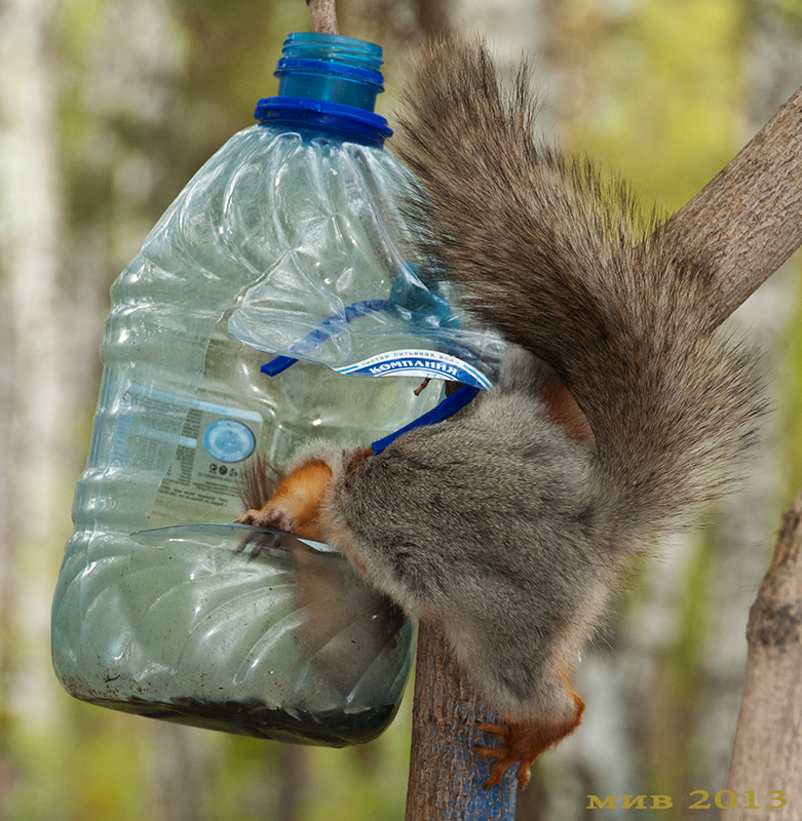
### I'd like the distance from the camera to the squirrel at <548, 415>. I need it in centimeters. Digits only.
59.2

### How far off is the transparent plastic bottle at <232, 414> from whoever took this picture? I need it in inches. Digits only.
27.2

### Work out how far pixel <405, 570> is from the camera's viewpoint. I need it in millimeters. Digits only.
563

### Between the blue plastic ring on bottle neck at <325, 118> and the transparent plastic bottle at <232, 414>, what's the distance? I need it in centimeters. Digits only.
16.2

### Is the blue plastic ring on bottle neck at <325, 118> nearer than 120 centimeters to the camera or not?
yes

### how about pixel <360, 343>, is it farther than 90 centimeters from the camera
no

